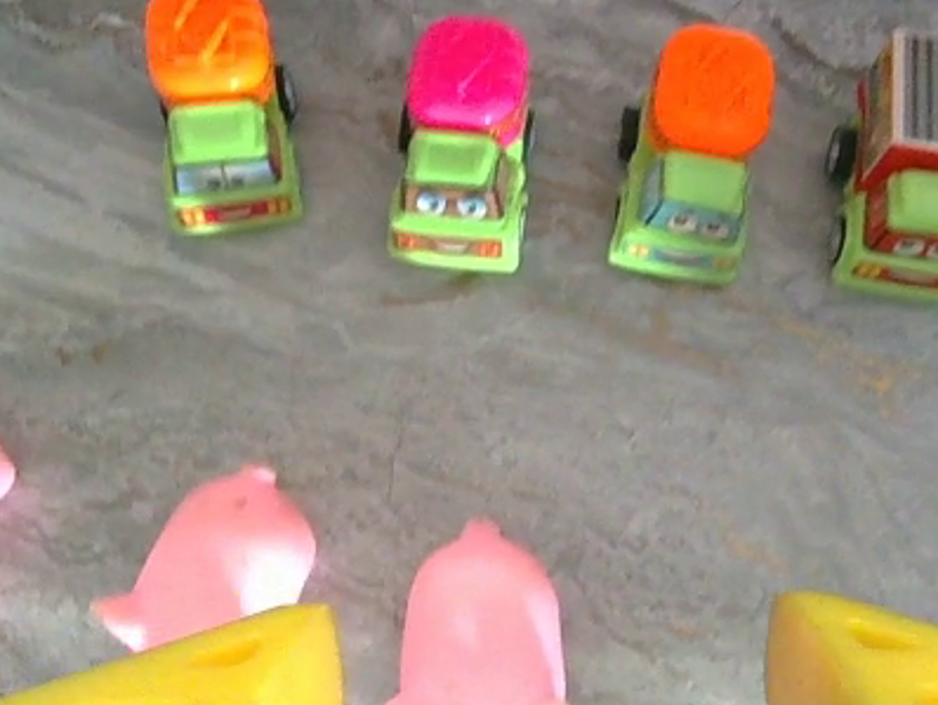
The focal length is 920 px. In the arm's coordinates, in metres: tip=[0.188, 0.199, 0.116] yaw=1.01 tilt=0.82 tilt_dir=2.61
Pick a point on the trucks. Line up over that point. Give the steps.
Trucks: at (465, 154)
Spot straight below the gripper: (570, 650)
Offset right in the picture ≈ -0.020 m
Offset up in the picture ≈ 0.097 m
Picture right, in the arm's axes = (cos(yaw), sin(yaw)) = (cos(1.01), sin(1.01)) = (0.532, 0.847)
Picture up, in the arm's axes = (-sin(yaw), cos(yaw)) = (-0.847, 0.532)
Move = offset right * picture right + offset up * picture up = -0.020 * (0.532, 0.847) + 0.097 * (-0.847, 0.532) = (-0.093, 0.035) m
Goal = tip + move = (0.188, 0.199) + (-0.093, 0.035) = (0.095, 0.234) m
Distance to move = sqrt((-0.093)^2 + 0.035^2) = 0.099 m
Lined up before the move (within 0.02 m)? 0.099 >= 0.02, so no
